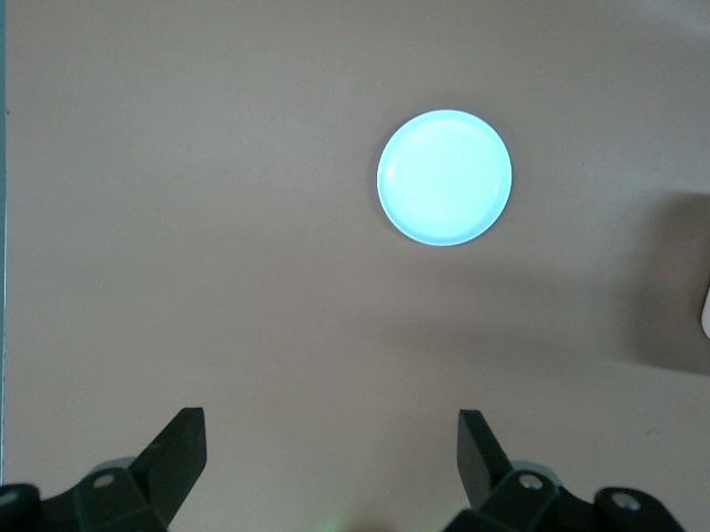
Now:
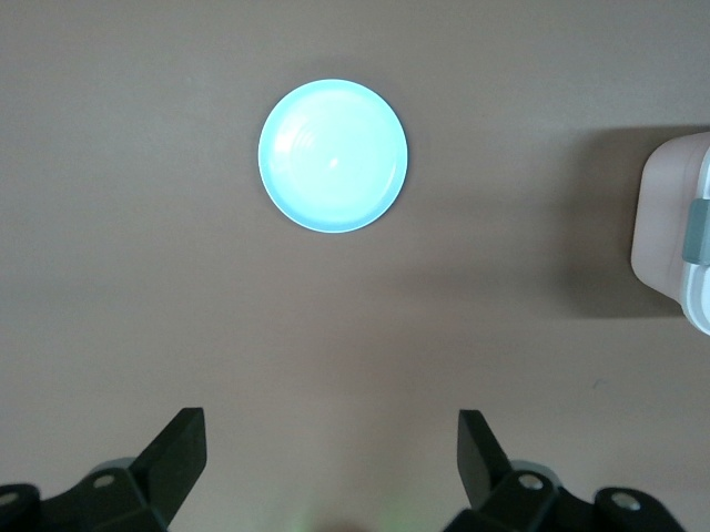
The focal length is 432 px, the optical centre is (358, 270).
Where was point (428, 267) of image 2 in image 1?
[508, 291]
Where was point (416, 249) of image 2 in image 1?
[500, 273]
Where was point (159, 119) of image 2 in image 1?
[296, 120]
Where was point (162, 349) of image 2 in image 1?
[249, 324]
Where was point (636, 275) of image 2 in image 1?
[705, 333]
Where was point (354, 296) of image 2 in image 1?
[435, 306]
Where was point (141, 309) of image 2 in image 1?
[240, 284]
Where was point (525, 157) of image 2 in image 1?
[614, 207]
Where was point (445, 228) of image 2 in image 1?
[530, 259]
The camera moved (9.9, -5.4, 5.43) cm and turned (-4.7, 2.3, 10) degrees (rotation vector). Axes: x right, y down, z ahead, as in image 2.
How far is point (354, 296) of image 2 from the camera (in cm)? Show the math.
In image 1: (435, 306)
Lens distortion: small
Corrected for the turn = (435, 306) rotated by (4.7, -2.3, -10) degrees = (419, 258)
Disparity in x = 419 - 354 = 65 px
Pixels from centre = 419 - 358 = 61 px
Depth = (focal length · move right - pixels from centre · move ahead) / disparity = (432 · 9.9 - 61 · 5.43) / 65 = (4276.8 - 331.23) / 65 = 3945.57 / 65 = 60.7 cm
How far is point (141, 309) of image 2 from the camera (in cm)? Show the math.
In image 1: (240, 284)
Lens distortion: small
Corrected for the turn = (240, 284) rotated by (4.7, -2.3, -10) degrees = (223, 271)
Disparity in x = 223 - 141 = 82 px
Pixels from centre = 223 - 358 = -135 px
Depth = (focal length · move right - pixels from centre · move ahead) / disparity = (432 · 9.9 - (-135) · 5.43) / 82 = (4276.8 - (-733.05)) / 82 = 5009.85 / 82 = 61.1 cm
